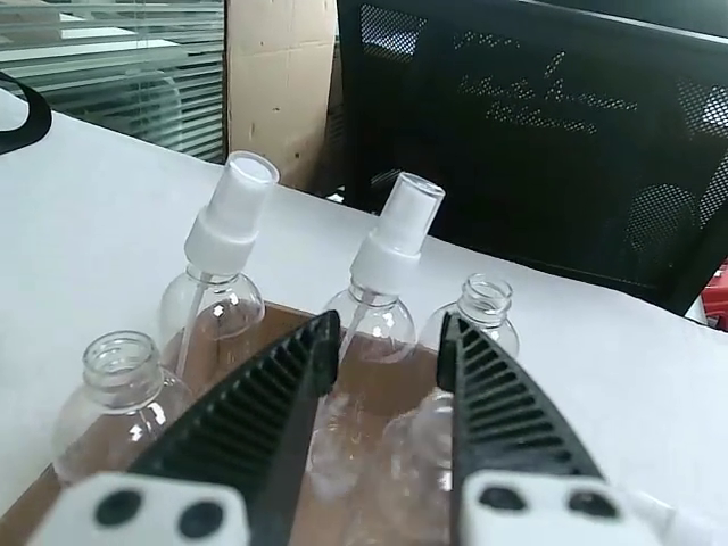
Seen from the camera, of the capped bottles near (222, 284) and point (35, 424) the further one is point (35, 424).
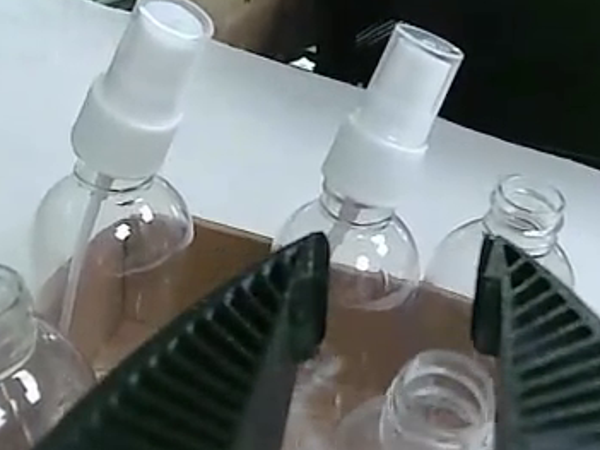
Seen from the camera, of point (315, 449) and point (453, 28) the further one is point (453, 28).
